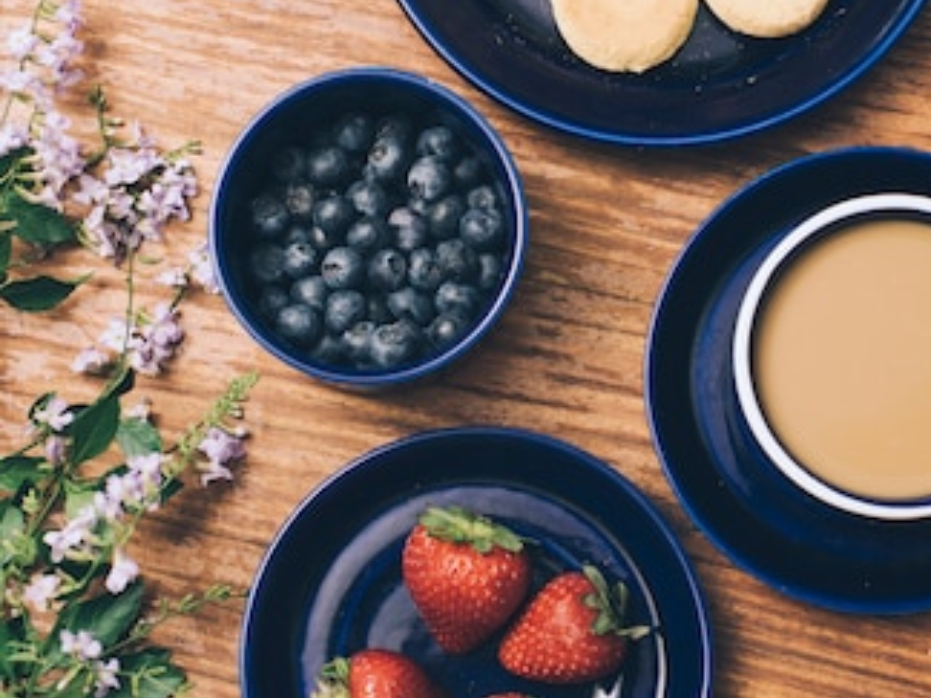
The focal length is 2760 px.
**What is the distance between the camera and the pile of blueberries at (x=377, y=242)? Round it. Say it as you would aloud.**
thirty-four inches

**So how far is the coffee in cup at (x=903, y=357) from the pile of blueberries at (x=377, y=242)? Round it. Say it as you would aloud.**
seven inches

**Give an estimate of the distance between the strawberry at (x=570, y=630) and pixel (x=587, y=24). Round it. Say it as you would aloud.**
seven inches

